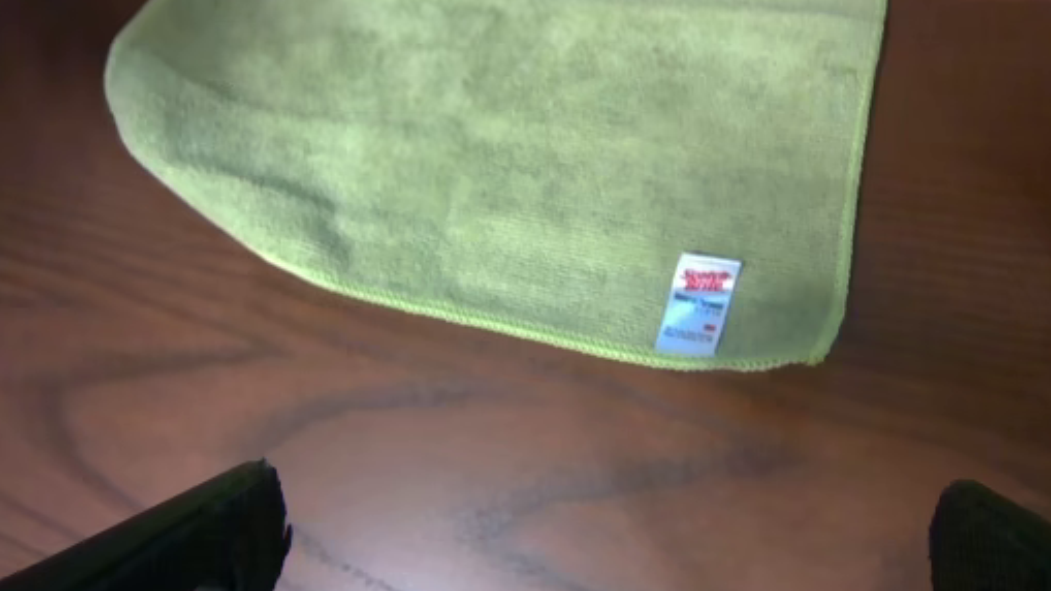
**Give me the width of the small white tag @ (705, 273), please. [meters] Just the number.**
0.020

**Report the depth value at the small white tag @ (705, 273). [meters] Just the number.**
0.236

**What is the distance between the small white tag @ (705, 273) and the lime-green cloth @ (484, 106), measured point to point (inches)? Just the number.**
4.4

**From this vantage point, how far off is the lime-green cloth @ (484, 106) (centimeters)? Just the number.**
26.7

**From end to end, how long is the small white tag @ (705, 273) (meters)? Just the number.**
0.036

